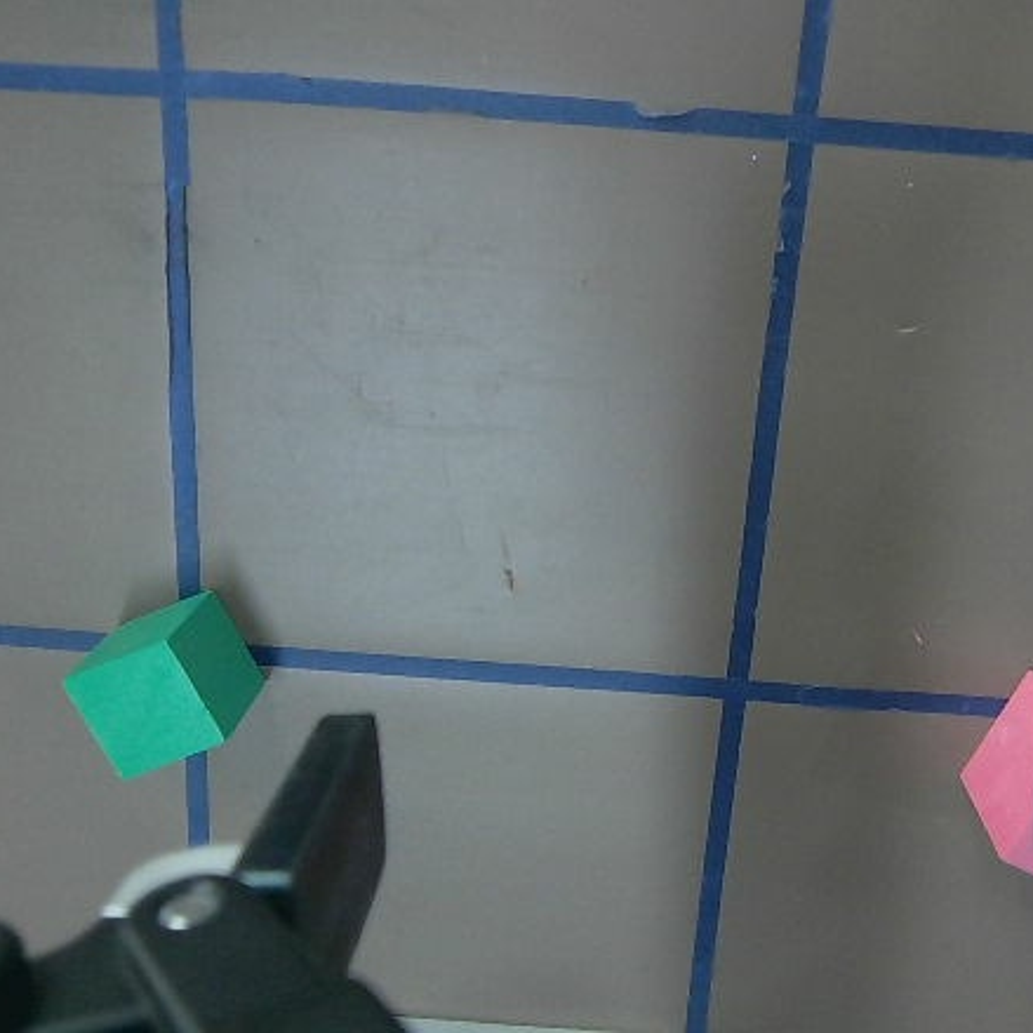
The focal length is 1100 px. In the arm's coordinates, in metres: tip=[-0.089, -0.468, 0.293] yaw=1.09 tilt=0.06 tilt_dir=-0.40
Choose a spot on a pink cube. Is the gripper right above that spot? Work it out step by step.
Pink cube: at (1001, 775)
Spot straight below the gripper: (671, 366)
Gap right in the picture ≈ 0.136 m
Gap up in the picture ≈ -0.169 m
Picture right, in the arm's axes = (cos(yaw), sin(yaw)) = (cos(1.09), sin(1.09)) = (0.462, 0.887)
Picture up, in the arm's axes = (-sin(yaw), cos(yaw)) = (-0.887, 0.462)
Move = gap right × picture right + gap up × picture up = 0.136 × (0.462, 0.887) + (-0.169) × (-0.887, 0.462) = (0.213, 0.043) m
Goal = tip + move = (-0.089, -0.468) + (0.213, 0.043) = (0.124, -0.425) m
Distance to move = √(0.213² + 0.043²) = 0.217 m
Lined up (within 0.02 m)? 0.217 ≥ 0.02, so no
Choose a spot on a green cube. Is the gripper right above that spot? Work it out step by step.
Green cube: at (165, 690)
Spot straight below the gripper: (671, 366)
Gap right in the picture ≈ -0.200 m
Gap up in the picture ≈ -0.117 m
Picture right, in the arm's axes = (cos(yaw), sin(yaw)) = (cos(1.09), sin(1.09)) = (0.462, 0.887)
Picture up, in the arm's axes = (-sin(yaw), cos(yaw)) = (-0.887, 0.462)
Move = gap right × picture right + gap up × picture up = -0.200 × (0.462, 0.887) + (-0.117) × (-0.887, 0.462) = (0.011, -0.231) m
Goal = tip + move = (-0.089, -0.468) + (0.011, -0.231) = (-0.078, -0.699) m
Distance to move = √(0.011² + (-0.231)²) = 0.231 m
Lined up (within 0.02 m)? 0.231 ≥ 0.02, so no
